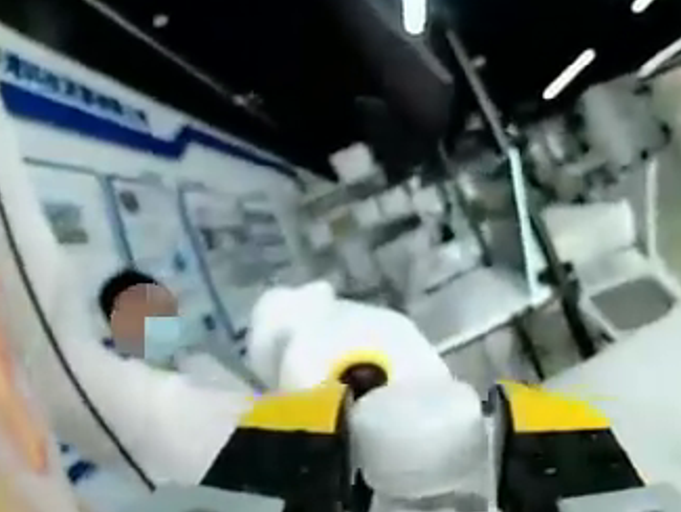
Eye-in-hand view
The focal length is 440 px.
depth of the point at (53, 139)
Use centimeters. 181.8
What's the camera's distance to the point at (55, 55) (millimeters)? 1956
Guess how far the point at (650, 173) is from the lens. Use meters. 1.262
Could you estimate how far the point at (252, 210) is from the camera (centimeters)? 417.3
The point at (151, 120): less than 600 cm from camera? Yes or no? Yes
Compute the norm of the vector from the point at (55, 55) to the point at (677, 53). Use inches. 230.5
